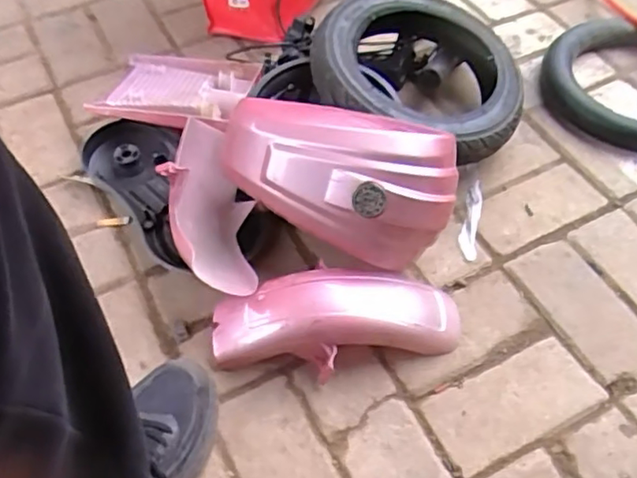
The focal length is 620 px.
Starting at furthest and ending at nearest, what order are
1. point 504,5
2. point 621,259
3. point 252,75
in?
point 504,5 > point 252,75 > point 621,259

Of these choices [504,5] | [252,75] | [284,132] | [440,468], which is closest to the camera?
[440,468]

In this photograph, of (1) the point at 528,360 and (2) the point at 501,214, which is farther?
(2) the point at 501,214

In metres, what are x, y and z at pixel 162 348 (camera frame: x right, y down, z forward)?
(-0.177, 0.124, 0.701)

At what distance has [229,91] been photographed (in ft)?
2.990

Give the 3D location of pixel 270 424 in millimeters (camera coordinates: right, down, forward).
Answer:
(-51, 194, 639)

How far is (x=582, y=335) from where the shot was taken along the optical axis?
2.271 feet

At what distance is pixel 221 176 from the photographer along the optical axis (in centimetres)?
80.6

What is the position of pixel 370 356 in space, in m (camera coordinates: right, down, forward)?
(0.058, 0.131, 0.682)

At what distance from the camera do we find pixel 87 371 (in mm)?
397

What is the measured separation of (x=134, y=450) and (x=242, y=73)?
649 mm

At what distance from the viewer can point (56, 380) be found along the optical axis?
348 millimetres

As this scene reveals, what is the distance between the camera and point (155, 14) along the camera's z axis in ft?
3.579

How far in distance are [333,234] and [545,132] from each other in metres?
0.410

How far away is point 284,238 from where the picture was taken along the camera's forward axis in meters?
0.793

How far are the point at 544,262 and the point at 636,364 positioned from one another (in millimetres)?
156

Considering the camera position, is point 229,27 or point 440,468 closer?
point 440,468

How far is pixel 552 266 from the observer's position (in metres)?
0.750

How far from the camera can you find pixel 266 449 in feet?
2.054

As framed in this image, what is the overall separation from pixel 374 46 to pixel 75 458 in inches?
27.51

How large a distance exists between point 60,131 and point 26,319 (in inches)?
26.14

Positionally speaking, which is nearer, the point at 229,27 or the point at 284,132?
the point at 284,132

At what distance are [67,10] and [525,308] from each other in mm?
915
